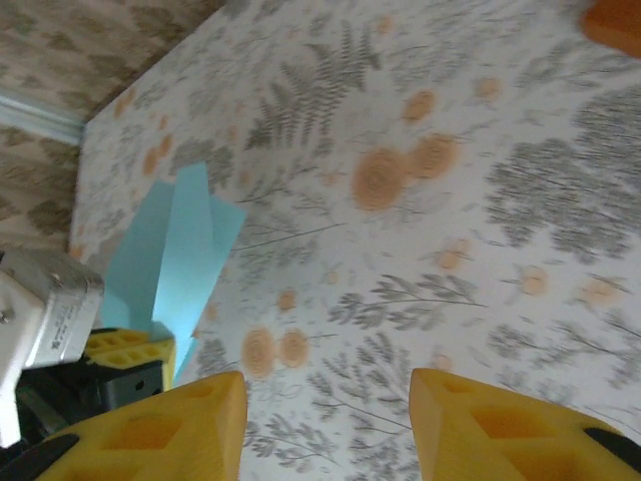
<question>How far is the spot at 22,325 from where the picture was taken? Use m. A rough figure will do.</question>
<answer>About 0.15 m</answer>
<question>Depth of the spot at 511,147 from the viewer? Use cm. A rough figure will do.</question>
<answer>About 22 cm</answer>
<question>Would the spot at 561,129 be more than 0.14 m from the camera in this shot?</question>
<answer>Yes</answer>
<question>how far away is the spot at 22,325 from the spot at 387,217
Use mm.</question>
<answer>About 204 mm</answer>
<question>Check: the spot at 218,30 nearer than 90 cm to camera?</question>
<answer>Yes</answer>
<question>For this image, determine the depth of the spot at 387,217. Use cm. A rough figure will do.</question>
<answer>About 27 cm</answer>
